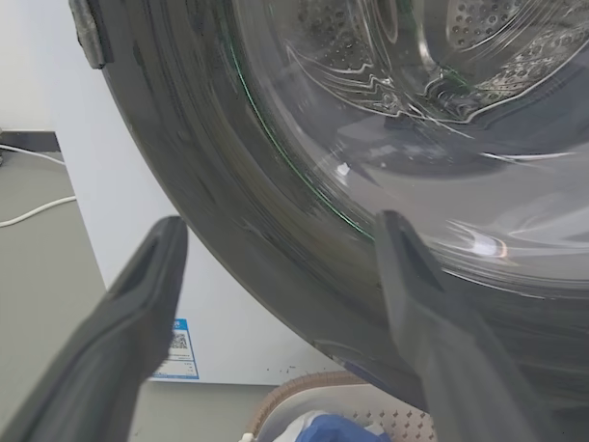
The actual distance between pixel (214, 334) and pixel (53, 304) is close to 35 cm.
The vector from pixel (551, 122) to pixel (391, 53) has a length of 14 cm.
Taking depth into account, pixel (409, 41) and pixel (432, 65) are 3 cm apart.
